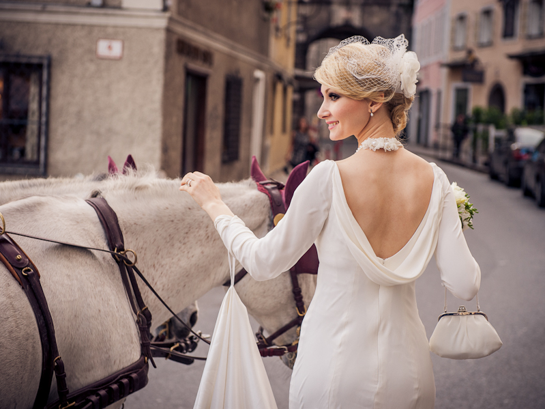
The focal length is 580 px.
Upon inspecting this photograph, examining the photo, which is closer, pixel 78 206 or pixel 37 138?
pixel 78 206

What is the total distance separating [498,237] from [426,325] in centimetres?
508

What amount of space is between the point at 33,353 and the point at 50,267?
31cm

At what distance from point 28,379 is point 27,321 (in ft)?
0.68

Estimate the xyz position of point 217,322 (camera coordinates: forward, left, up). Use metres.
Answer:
(2.13, 0.20, -0.44)

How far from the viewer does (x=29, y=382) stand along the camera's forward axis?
2019 millimetres

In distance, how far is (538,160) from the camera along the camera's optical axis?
1339 centimetres

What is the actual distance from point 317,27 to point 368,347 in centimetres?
3081

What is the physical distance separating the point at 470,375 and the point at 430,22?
3618cm

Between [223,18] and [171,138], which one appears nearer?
[171,138]

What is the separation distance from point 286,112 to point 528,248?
16.2 m

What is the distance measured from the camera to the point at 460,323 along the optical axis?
78.8 inches

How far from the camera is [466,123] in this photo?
2469 cm

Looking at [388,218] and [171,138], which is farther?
[171,138]

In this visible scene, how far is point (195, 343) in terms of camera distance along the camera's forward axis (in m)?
2.88

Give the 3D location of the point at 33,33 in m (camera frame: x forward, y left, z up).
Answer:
(8.47, 3.50, 2.51)

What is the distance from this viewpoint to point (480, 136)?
73.7 feet

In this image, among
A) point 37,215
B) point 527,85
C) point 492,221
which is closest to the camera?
point 37,215

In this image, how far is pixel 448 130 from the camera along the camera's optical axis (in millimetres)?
29140

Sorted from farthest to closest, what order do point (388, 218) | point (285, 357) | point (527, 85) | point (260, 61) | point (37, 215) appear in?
point (527, 85) > point (260, 61) > point (285, 357) > point (37, 215) > point (388, 218)

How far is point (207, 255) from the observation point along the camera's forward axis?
260 cm

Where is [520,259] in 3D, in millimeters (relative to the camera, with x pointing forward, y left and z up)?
(8369, -3630, -808)

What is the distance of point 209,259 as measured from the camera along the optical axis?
261 centimetres
